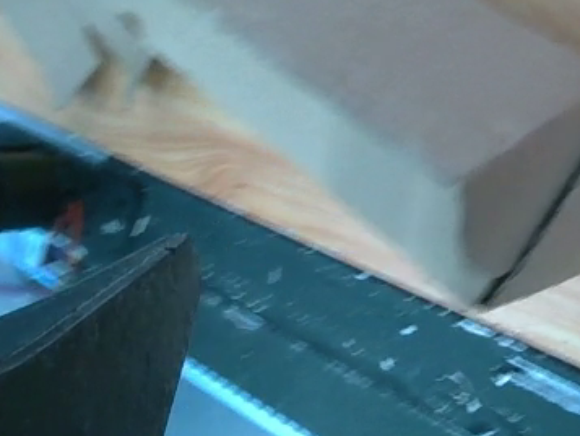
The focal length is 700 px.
The picture puts point (374, 251) at a depth of 43.1 cm.
Of the two, point (142, 269) and point (190, 288), the one nearest the camera is point (142, 269).
The distance from point (121, 61) to point (190, 288) is 44.6 cm.
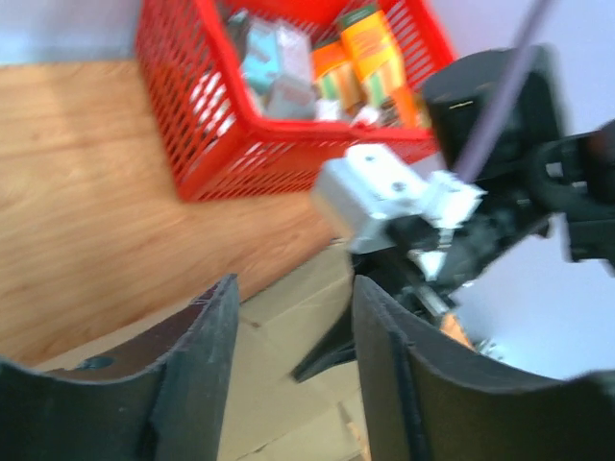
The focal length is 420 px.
The picture puts point (395, 296) at a depth of 21.5 cm.
Of the two, point (298, 111) and point (429, 436), the one nearest the camera is point (429, 436).
The distance from point (429, 436) to point (478, 230) is 20.2 cm.
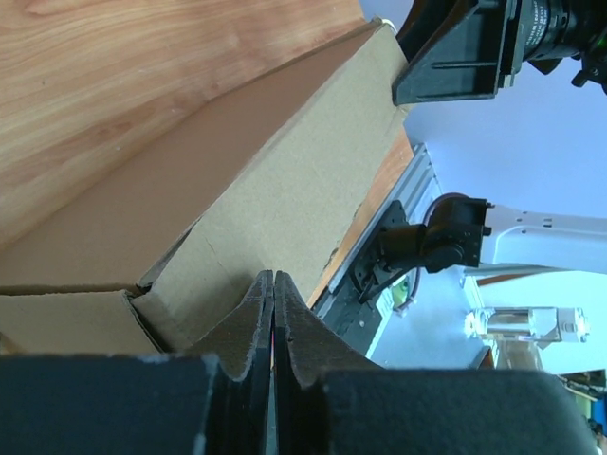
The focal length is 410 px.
The picture puts point (45, 434) at a depth of 2.8 cm.
Of the two, point (299, 52) and point (321, 249), the one nearest the camera is point (321, 249).
The distance from point (74, 295) to point (357, 274) is 44.5 cm.
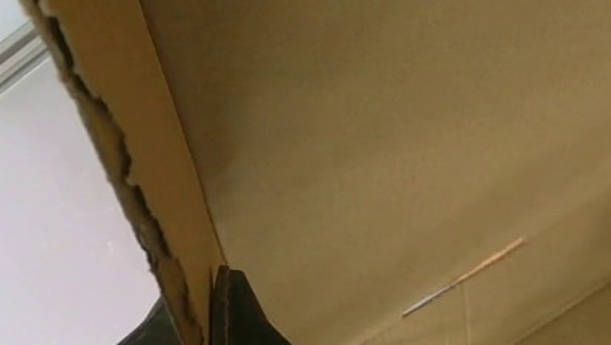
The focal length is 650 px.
The picture puts point (35, 161) at a depth of 62.1 cm.
The distance from point (442, 72) to point (497, 326) is 15.3 cm.
